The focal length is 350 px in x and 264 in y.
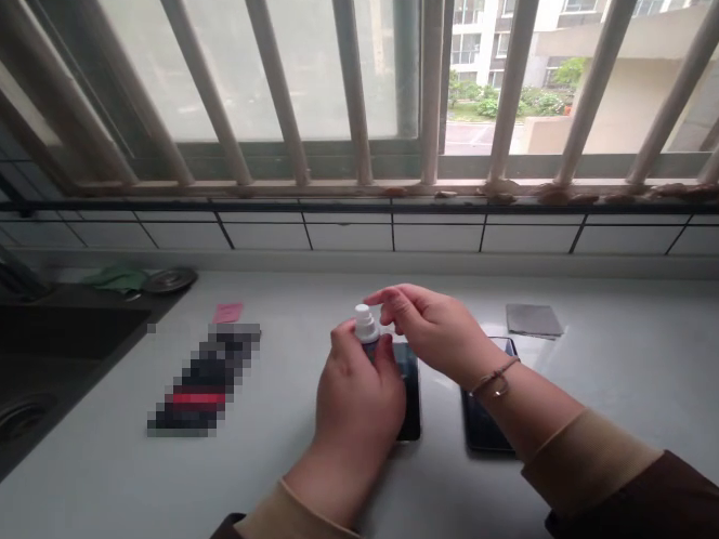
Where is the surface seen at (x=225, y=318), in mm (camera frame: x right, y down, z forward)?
(-206, 95, 586)

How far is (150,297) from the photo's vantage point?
65.9cm

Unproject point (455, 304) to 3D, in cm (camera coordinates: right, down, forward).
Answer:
(9.8, 4.5, 35.5)

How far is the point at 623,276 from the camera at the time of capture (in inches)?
22.43

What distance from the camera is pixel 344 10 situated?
34.0cm

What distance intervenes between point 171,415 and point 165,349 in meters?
0.107

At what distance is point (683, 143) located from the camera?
0.616 metres

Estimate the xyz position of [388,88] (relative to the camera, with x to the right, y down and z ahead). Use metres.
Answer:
(0.049, -0.415, 0.536)

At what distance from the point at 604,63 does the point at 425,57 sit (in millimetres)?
211

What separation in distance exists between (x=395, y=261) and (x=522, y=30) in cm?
47.3

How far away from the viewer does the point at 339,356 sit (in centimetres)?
35.6

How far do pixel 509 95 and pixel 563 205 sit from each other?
230 millimetres

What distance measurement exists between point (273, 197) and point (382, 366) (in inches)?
15.25

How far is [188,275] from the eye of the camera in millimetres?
690

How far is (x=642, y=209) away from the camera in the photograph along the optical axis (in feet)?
1.595

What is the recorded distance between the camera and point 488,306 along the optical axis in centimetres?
69.2

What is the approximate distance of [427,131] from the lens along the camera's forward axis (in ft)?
1.456
